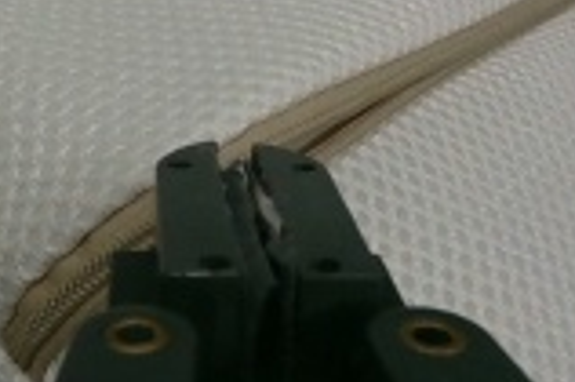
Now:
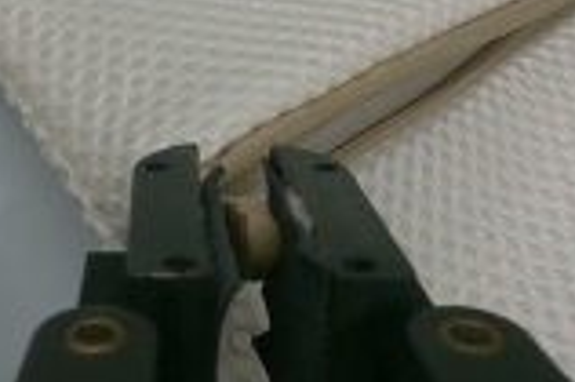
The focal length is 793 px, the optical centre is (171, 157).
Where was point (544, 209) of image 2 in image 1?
hidden
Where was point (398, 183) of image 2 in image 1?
hidden
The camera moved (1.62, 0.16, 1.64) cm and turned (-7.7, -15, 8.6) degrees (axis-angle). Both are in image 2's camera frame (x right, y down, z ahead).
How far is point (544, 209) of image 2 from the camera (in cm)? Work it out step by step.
Match in image 1: hidden, so can't triangulate
Depth ≈ 14.5 cm
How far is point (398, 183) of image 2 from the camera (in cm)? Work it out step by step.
Match in image 1: hidden, so can't triangulate
Depth ≈ 14.7 cm
